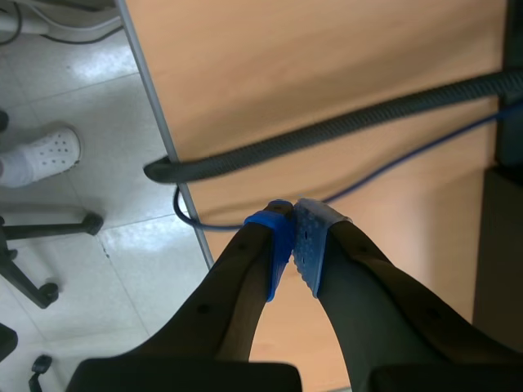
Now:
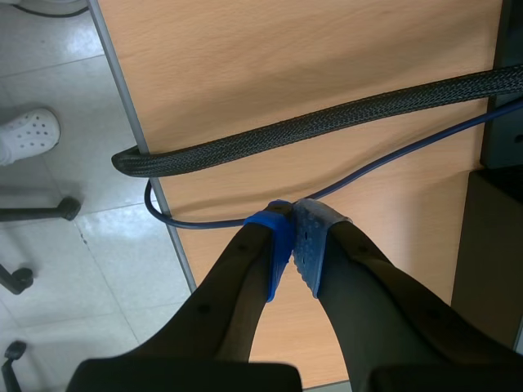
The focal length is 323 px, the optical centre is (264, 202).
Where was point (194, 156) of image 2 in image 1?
[222, 162]
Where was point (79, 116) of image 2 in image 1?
[102, 135]
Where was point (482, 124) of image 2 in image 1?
[494, 124]
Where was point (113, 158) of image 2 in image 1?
[145, 168]
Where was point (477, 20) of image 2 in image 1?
[483, 25]
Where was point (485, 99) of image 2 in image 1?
[494, 99]
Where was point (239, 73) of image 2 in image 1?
[261, 85]
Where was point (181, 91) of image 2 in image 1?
[208, 104]
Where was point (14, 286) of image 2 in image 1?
[40, 300]
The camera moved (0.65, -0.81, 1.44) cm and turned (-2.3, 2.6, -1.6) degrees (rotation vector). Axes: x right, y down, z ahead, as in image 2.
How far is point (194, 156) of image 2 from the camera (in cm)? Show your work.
Match in image 1: (222, 162)
Lens distortion: small
Corrected for the turn = (222, 162) rotated by (2.3, -2.6, 1.6) degrees = (208, 147)
Shift in x = 208 − 194 = 14 px
Pixels from centre = 208 − 264 = -56 px
Depth = (focal length × move right − pixels from centre × move ahead) ÷ shift = (323 × 0.65 − (-56) × 1.44) ÷ 14 = (209.95 − (-80.64)) ÷ 14 = 290.59 ÷ 14 = 20.8 cm
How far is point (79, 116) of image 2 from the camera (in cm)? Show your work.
Match in image 1: (102, 135)
Lens distortion: small
Corrected for the turn = (102, 135) rotated by (2.3, -2.6, 1.6) degrees = (84, 115)
Shift in x = 84 − 79 = 5 px, too small to triangulate
Depth ≈ 94.8 cm
